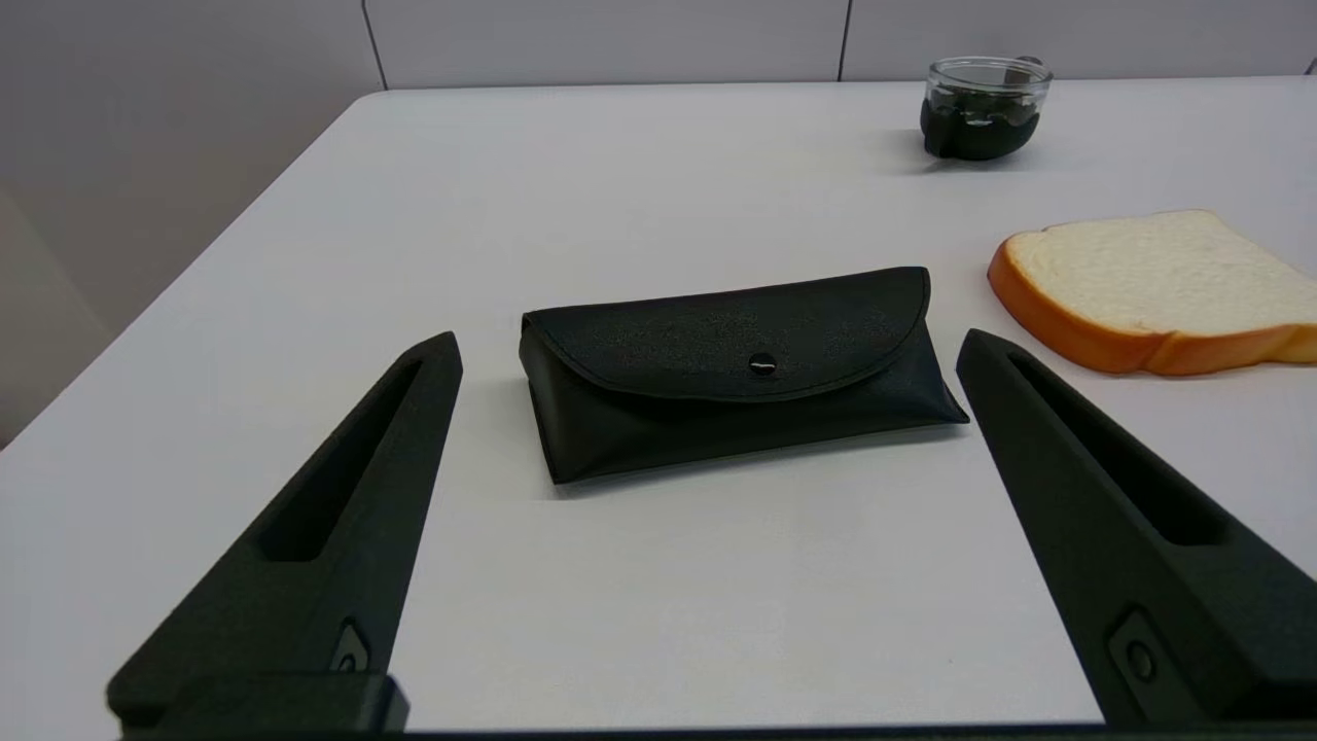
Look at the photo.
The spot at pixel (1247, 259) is 0.021 meters above the table.
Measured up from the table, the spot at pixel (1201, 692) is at 0.125 meters.
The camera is 0.196 meters above the table.
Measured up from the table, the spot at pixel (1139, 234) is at 0.021 meters.
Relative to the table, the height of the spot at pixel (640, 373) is 0.035 meters.
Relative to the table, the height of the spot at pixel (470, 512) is 0.000 meters.
